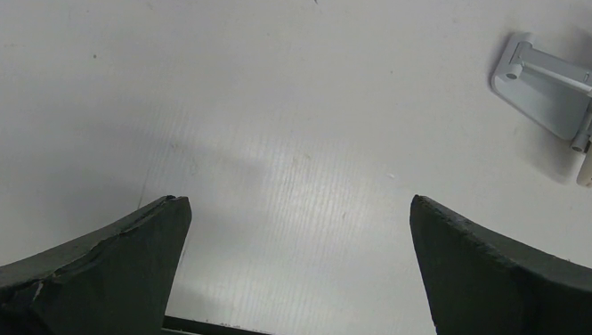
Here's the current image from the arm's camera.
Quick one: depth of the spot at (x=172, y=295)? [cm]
29.0 cm.
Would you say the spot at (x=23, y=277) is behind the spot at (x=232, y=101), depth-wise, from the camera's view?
Nope.
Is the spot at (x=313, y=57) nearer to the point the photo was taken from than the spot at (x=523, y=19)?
Yep.
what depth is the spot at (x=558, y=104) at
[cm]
36.9 cm.
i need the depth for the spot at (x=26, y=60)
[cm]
26.4 cm.
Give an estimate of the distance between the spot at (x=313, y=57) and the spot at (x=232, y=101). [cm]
7.6 cm.
